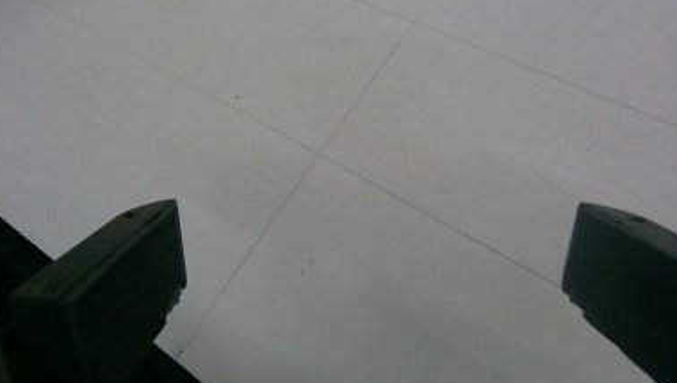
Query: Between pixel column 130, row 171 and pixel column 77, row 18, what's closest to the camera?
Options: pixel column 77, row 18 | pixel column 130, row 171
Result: pixel column 130, row 171
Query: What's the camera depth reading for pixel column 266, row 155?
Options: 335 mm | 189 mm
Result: 189 mm
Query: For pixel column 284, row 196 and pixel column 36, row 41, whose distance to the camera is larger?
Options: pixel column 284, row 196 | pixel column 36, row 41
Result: pixel column 36, row 41
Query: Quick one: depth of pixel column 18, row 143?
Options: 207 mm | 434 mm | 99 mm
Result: 207 mm
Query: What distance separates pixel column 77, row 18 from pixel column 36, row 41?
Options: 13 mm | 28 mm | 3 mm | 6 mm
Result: 28 mm
